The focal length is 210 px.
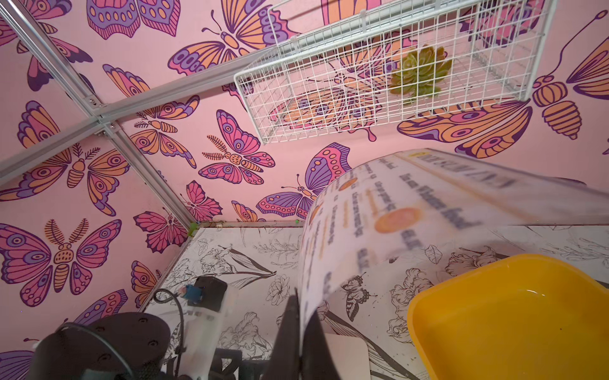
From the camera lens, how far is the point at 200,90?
0.414 metres

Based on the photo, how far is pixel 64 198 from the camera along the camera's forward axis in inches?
19.22

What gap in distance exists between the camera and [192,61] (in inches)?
16.65

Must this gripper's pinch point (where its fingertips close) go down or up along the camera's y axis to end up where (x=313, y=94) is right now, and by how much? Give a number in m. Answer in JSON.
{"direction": "up", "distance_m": 0.214}

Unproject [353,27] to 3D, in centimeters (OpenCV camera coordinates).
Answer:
(7.7, -20.9, 30.1)

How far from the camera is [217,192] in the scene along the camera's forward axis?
0.662 m

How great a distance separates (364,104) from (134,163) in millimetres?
643

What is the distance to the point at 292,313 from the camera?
0.267ft

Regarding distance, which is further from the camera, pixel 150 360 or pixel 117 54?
pixel 117 54

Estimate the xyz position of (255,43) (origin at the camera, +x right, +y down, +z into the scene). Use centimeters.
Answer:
(-7.6, -23.5, 37.6)

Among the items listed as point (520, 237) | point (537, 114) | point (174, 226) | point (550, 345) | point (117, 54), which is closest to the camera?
point (550, 345)

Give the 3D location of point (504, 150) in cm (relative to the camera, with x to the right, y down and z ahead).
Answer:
(37.6, -6.1, 39.1)

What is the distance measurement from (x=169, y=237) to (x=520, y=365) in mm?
856

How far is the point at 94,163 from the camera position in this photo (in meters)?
0.544

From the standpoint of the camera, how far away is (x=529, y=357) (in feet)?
0.966

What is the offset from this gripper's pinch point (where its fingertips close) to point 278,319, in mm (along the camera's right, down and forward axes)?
(-43, 204, 343)

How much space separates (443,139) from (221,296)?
445mm

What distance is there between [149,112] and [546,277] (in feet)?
2.705

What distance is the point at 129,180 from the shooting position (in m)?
0.618

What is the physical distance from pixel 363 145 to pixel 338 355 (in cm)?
36.5

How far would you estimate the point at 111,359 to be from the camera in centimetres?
13.4

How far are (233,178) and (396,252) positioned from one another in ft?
1.934

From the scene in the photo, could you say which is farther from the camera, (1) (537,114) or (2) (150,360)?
(1) (537,114)

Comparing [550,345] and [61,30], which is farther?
[61,30]

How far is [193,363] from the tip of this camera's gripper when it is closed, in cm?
19.8

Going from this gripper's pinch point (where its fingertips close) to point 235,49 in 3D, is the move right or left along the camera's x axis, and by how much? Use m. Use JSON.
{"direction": "left", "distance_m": 0.115}

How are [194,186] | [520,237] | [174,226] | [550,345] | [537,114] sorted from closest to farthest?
[550,345] → [537,114] → [520,237] → [194,186] → [174,226]
